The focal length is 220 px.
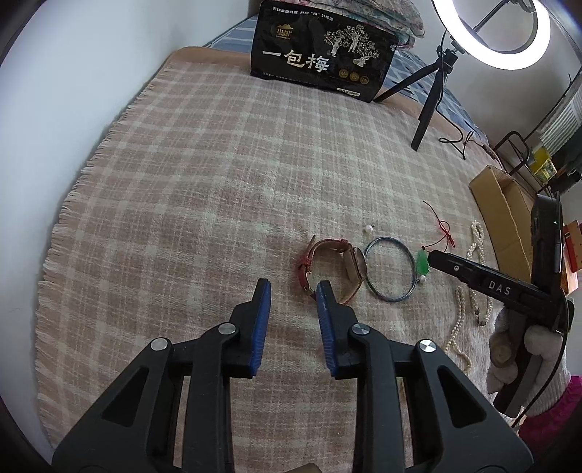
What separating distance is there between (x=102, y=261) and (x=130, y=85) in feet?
0.924

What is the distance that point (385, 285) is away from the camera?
0.675 ft

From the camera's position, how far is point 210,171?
0.214m

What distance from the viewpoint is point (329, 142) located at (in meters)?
0.275

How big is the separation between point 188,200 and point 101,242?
3.94 inches

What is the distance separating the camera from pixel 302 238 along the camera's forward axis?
0.675 ft

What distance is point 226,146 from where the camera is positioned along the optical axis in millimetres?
233

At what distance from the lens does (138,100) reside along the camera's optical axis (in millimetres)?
242

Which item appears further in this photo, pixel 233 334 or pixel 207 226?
pixel 207 226

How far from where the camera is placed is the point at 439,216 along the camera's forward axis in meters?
0.268

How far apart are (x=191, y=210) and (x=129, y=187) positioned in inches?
3.14

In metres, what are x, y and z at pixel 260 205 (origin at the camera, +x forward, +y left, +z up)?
(0.210, 0.029, 0.023)

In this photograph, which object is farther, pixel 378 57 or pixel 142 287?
pixel 378 57

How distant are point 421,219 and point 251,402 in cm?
27.7

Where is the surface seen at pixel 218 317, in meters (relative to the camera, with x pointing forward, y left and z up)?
(0.160, 0.058, -0.069)

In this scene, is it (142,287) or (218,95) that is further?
(218,95)

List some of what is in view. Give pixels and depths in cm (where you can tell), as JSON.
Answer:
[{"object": "watch", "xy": [338, 265], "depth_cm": 20.2}, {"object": "ring light", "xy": [490, 32]}, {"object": "plaid blanket", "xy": [204, 174], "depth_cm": 21.0}]

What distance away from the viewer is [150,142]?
0.702 ft
